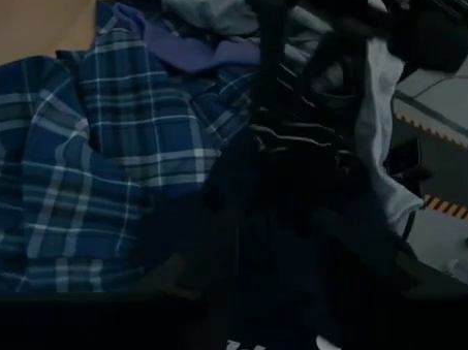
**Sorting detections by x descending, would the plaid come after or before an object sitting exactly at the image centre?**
after

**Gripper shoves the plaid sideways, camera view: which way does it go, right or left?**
left

